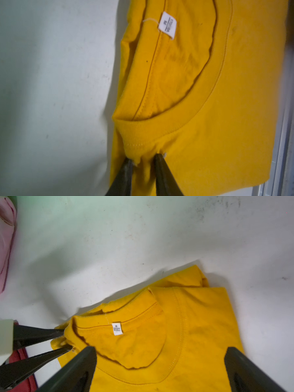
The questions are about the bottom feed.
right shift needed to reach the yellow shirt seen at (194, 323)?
yes

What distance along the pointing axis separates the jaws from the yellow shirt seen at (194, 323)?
4.7 centimeters

